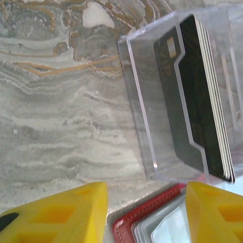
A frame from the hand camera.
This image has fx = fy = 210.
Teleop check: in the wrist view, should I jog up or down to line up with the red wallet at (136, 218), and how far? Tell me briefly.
61 millimeters down.
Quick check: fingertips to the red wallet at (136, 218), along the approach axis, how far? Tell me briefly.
Approximately 35 millimeters.
